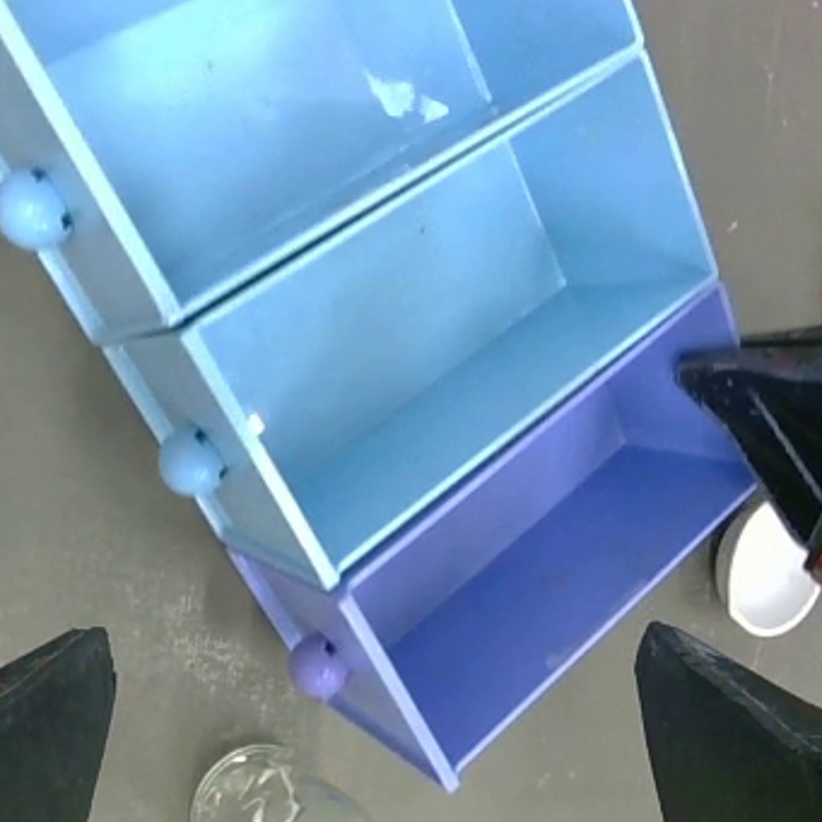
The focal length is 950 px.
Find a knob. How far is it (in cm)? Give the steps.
Position in the image: (316, 664)
Endpoints: (294, 646), (341, 693)
Size in pixels = sqrt((341 - 294)^2 + (693 - 646)^2) = 66 px
True size: about 2.0 cm
Depth = focal length * true size / size in pixels = 950 * 2.0 / 66 = 28.8 cm
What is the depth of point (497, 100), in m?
0.323
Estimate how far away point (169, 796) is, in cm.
31.2
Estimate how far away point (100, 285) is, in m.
0.223
